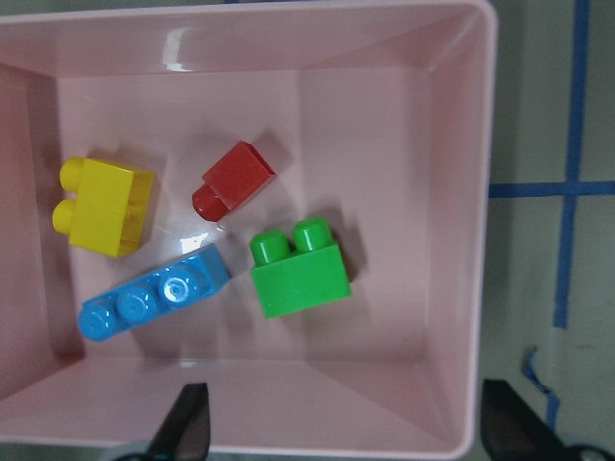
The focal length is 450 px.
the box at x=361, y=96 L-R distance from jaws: Right 0.025 m.
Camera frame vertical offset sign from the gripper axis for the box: Up.
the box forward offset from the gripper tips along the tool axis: 0.176 m.
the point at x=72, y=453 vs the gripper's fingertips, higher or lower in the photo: Lower.
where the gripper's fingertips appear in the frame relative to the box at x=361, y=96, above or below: Below.
